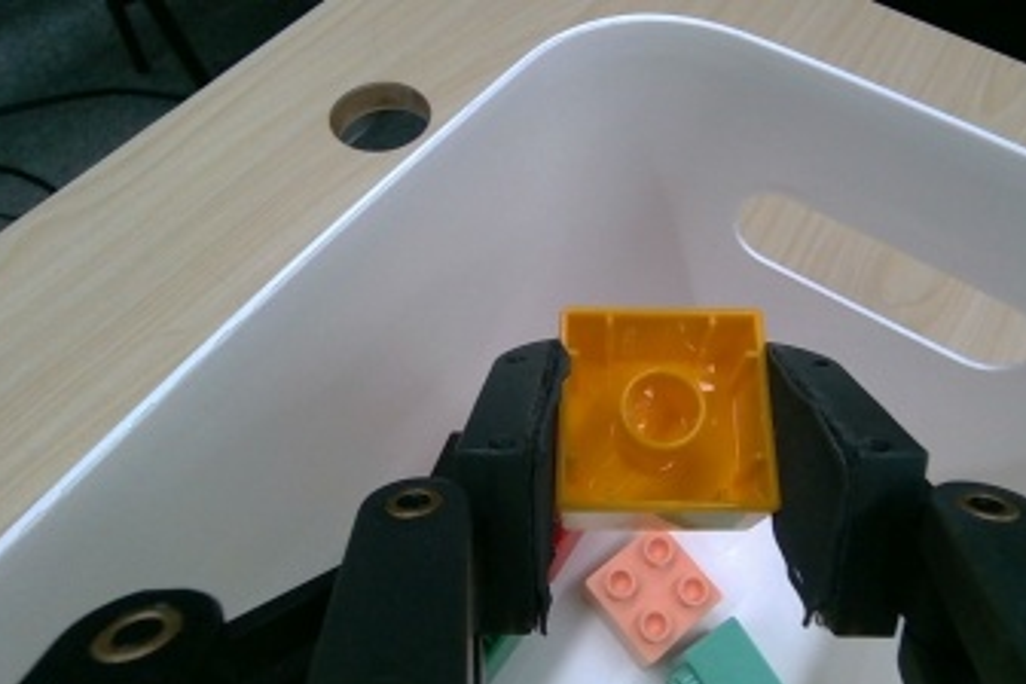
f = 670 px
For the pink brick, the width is 3.2 centimeters.
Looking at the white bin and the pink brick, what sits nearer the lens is the white bin.
